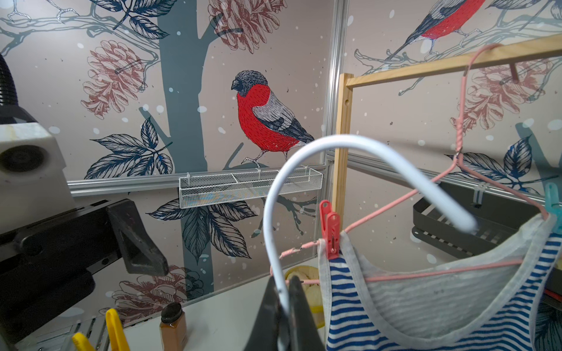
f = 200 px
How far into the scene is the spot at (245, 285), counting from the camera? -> ~677 millimeters
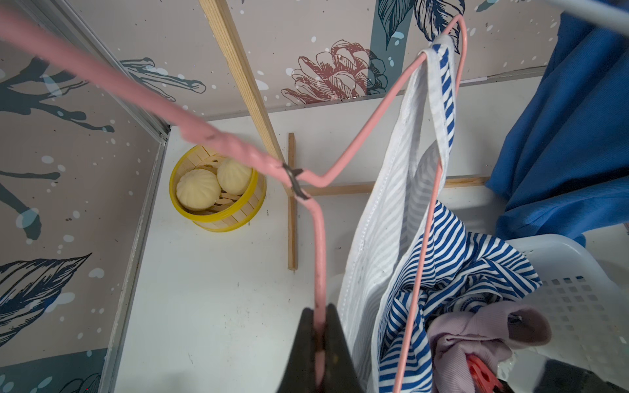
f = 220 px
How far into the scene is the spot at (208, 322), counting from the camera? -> ~363 millimeters
